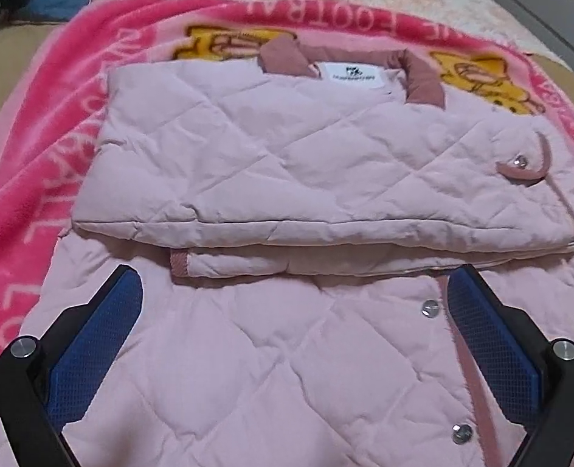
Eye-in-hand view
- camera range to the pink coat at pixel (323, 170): 26 cm.
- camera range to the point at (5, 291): 23 cm.
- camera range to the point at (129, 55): 41 cm.
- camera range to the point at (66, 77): 38 cm.
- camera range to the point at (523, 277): 29 cm.
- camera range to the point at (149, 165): 25 cm.
